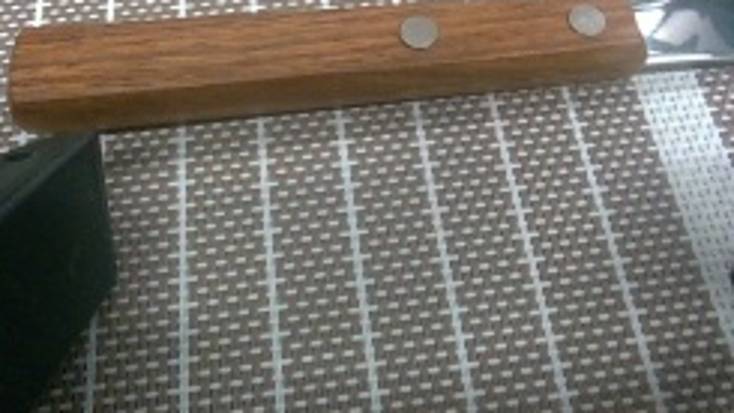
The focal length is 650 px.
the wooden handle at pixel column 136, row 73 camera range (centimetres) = 9.4
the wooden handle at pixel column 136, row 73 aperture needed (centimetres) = 1.4
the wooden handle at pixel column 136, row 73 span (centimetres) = 9.5
